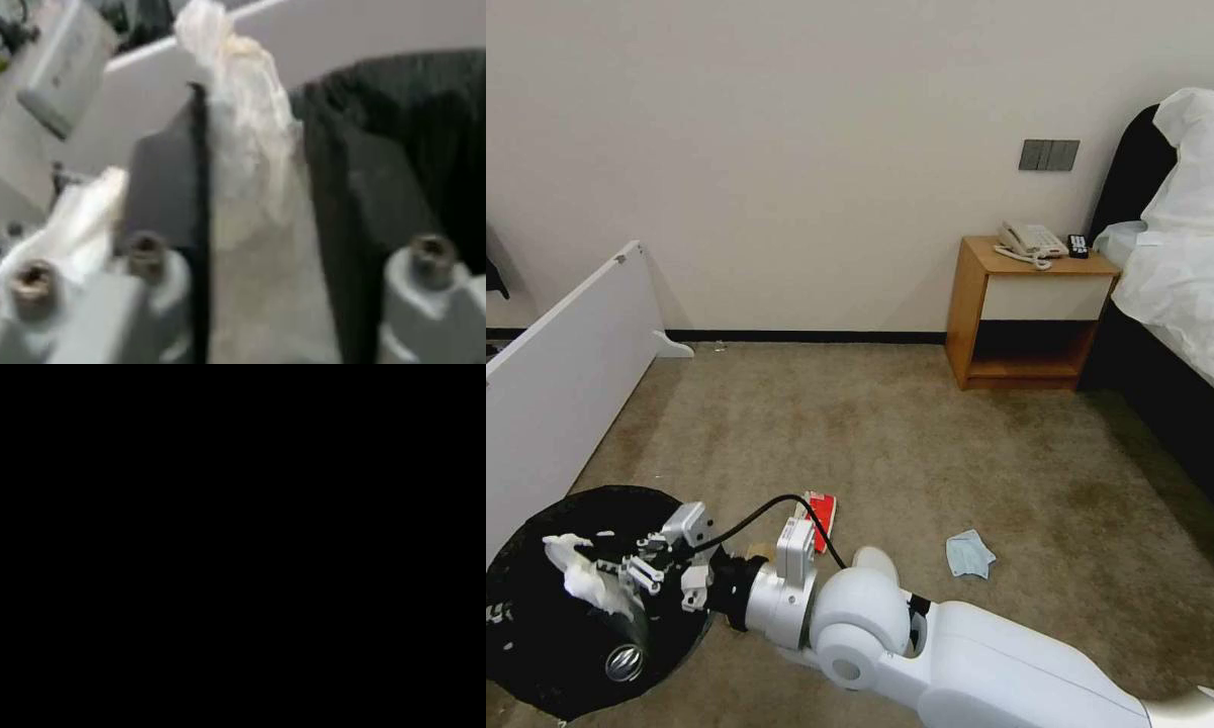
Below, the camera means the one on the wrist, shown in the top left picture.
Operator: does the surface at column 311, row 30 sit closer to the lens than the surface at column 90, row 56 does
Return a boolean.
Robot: False
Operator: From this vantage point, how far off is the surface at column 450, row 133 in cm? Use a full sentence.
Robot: The range from the camera to the surface at column 450, row 133 is 21.4 cm.
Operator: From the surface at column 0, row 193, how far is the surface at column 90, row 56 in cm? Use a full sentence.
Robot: The Euclidean distance from the surface at column 0, row 193 to the surface at column 90, row 56 measures 5.7 cm.
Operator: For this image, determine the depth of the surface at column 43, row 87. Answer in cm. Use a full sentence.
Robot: From where the picture was taken, the surface at column 43, row 87 is about 22.2 cm away.
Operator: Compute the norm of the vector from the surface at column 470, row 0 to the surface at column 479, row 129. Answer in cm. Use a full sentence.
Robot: The surface at column 470, row 0 and the surface at column 479, row 129 are 46.1 cm apart.
